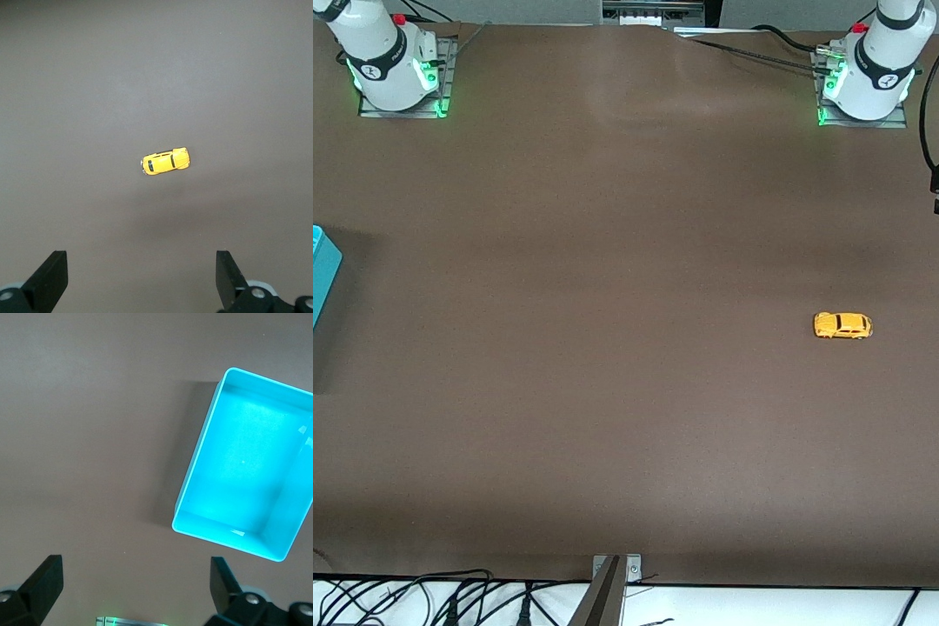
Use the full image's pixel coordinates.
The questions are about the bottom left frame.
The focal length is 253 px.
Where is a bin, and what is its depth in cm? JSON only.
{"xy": [262, 464], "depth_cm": 56.8}
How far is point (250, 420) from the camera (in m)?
0.55
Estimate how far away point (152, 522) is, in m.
0.61
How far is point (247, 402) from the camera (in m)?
0.54
